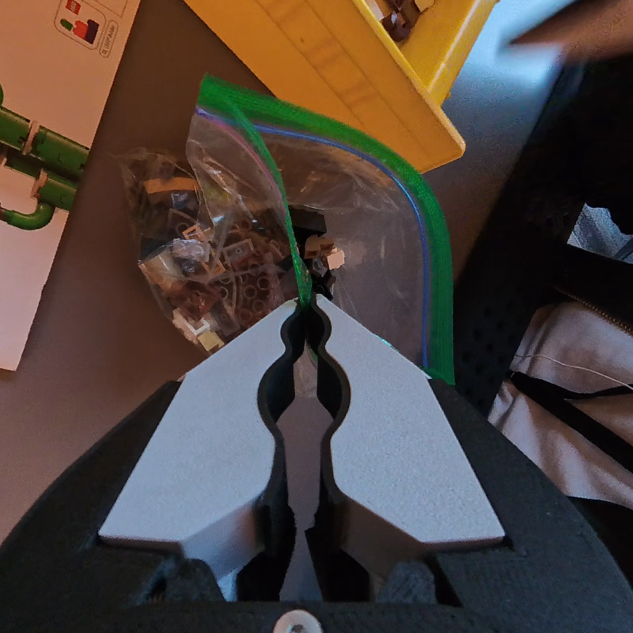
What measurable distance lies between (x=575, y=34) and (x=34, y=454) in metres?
0.258

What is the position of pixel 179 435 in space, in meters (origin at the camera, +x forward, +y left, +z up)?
(0.081, 0.026, -0.023)

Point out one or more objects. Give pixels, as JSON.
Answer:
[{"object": "clear bag", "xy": [358, 193]}]

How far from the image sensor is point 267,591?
288mm

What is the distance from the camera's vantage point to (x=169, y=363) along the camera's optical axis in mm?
234

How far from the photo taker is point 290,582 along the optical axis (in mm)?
301

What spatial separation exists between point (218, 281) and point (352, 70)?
0.109 metres

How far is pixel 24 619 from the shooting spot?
0.053 meters

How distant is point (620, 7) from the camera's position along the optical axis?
0.104 meters

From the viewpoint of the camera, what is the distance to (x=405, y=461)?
0.075 m

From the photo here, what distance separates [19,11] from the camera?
0.183 metres

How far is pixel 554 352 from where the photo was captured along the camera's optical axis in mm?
386

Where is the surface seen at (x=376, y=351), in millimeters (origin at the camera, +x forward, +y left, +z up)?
(105, -15, -9)

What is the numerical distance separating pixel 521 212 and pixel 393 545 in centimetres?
36.9
